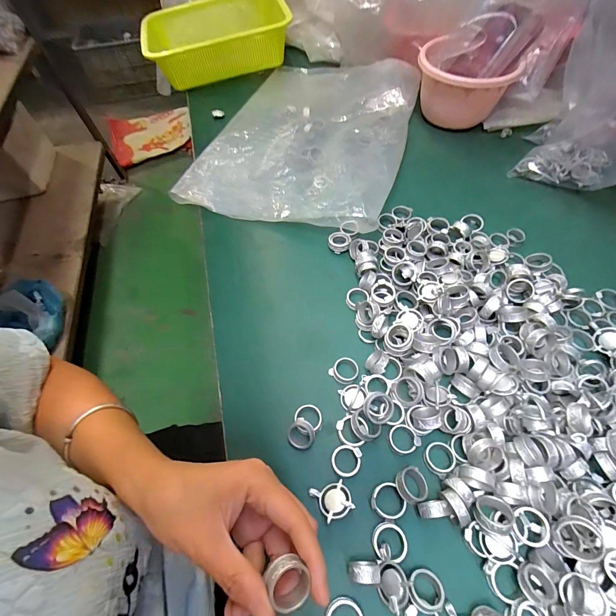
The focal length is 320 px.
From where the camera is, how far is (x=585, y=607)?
8.10 inches

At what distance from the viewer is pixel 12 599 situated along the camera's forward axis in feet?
0.497

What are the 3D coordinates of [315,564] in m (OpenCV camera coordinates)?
(0.004, 0.144, 0.182)

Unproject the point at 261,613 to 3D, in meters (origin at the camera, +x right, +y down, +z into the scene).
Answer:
(-0.024, 0.159, 0.169)

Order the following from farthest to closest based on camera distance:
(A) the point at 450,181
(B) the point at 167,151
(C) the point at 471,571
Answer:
(B) the point at 167,151 > (A) the point at 450,181 > (C) the point at 471,571

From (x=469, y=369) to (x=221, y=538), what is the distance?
249 mm

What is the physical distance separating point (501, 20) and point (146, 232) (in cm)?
139.6

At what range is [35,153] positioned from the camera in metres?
1.243

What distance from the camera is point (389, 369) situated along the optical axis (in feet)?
1.064

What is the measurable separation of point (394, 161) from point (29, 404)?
0.483 m

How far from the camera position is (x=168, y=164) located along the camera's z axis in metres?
1.658

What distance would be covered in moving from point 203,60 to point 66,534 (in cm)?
78.1

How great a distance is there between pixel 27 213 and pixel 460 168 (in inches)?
63.52

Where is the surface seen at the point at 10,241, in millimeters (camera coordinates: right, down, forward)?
(-1162, -261, 1255)

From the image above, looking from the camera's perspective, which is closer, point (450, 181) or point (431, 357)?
point (431, 357)

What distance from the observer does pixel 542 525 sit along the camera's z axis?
25.0 centimetres

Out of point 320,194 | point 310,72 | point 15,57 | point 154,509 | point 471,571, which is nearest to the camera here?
point 154,509

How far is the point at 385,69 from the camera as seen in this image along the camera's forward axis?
0.529m

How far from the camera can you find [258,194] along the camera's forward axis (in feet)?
1.490

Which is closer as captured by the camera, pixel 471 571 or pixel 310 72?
pixel 471 571

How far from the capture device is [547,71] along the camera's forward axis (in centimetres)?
51.5

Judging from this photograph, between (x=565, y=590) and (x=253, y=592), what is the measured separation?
0.705 ft

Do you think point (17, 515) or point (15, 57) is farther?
point (15, 57)
